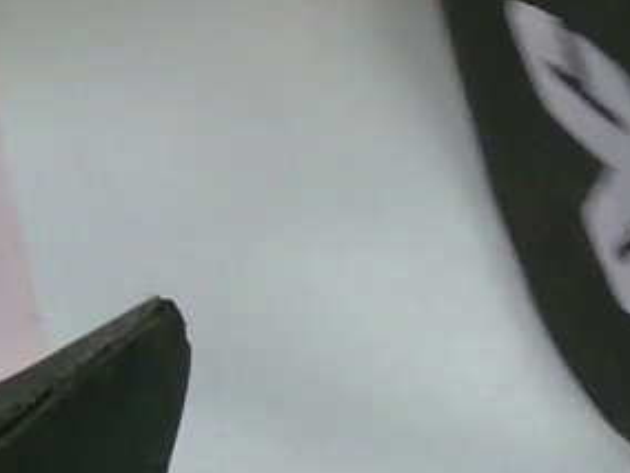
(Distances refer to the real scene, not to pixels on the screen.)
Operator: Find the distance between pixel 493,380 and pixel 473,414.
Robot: 0.025 m.
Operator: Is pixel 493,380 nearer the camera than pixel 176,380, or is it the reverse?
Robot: Pixel 176,380.
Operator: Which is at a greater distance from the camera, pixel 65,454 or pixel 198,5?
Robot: Pixel 198,5.
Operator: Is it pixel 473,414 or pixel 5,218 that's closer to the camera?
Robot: Pixel 473,414.
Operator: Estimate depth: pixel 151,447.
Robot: 0.141 m.
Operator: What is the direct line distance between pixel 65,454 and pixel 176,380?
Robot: 0.044 m.
